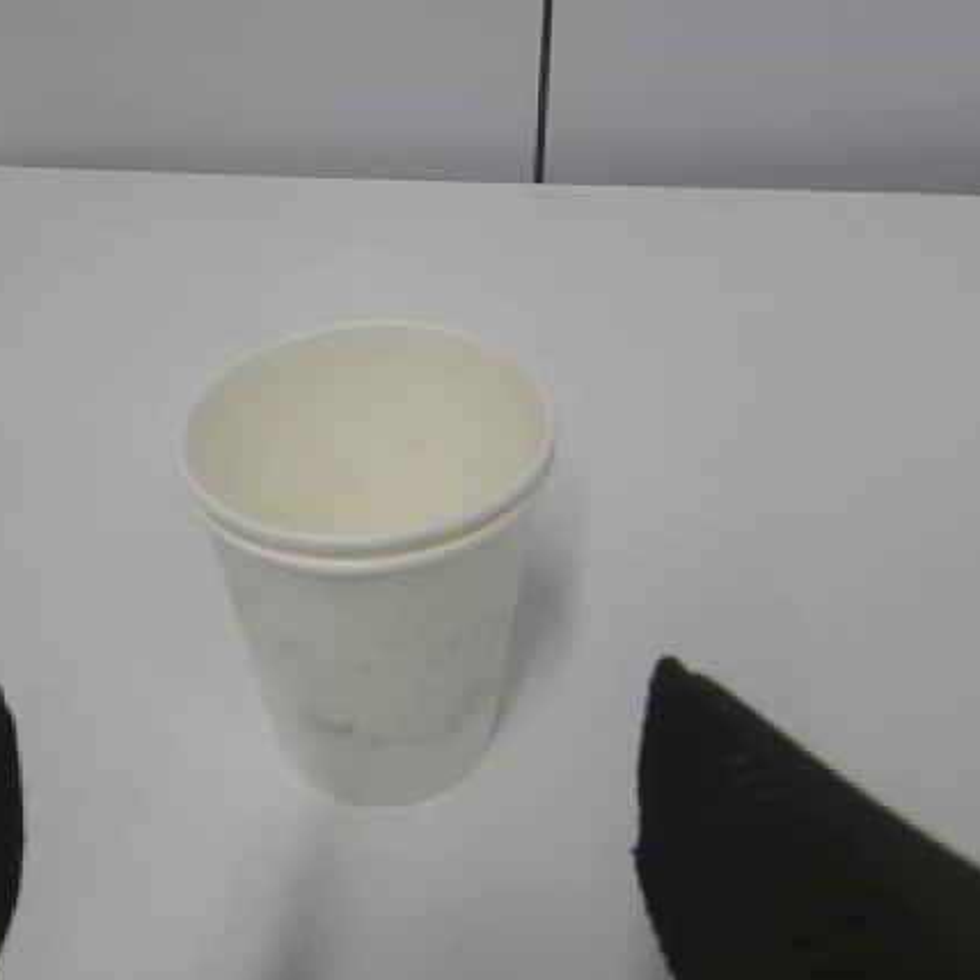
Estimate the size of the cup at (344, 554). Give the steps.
Real size ~ 10.1 cm
Endpoints: (298, 767), (395, 324)
Size in the image = sqrt((395 - 298)**2 + (767 - 324)**2) = 453 px
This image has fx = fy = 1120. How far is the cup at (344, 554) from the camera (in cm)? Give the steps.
Depth = focal length * real size / size in the image = 1120 * 10.1 / 453 = 25.0 cm
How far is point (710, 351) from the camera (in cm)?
37.8
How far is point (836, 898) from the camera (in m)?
0.081
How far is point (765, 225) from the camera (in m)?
0.442
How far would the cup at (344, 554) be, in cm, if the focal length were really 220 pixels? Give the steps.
Depth = focal length * real size / size in the image = 220 * 10.1 / 453 = 4.9 cm
